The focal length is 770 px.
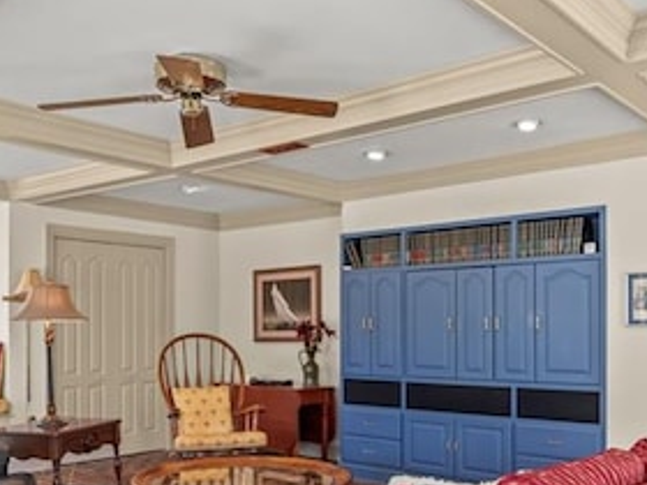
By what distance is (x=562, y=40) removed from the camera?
321cm

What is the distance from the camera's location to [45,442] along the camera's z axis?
4728 millimetres

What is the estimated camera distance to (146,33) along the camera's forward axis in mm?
3482

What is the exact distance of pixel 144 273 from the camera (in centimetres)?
790

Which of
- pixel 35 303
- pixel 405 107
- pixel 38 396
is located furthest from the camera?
pixel 38 396

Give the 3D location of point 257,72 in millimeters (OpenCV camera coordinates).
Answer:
(-335, -844, 3982)

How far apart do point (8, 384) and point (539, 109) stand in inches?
197

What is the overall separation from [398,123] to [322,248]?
3.39 meters

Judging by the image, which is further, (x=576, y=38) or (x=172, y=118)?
(x=172, y=118)

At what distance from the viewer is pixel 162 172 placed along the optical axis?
18.5 feet

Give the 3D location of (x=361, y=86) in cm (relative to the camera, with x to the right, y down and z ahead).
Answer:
(20, -83, 428)

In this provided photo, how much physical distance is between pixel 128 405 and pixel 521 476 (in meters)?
6.19

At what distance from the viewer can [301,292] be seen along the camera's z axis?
779cm

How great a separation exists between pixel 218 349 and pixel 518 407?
368 centimetres

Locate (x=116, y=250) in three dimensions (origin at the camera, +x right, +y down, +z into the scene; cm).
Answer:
(-208, 9, 772)

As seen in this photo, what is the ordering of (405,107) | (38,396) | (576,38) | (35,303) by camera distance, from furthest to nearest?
(38,396)
(35,303)
(405,107)
(576,38)

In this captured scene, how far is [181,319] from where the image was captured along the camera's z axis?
813 cm

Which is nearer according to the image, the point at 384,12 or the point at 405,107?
the point at 384,12

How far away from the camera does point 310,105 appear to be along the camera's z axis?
355 centimetres

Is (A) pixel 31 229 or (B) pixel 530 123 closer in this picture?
(B) pixel 530 123

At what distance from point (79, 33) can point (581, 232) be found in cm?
362

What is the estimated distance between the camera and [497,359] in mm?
5718

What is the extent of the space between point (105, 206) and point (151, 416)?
2.22 meters
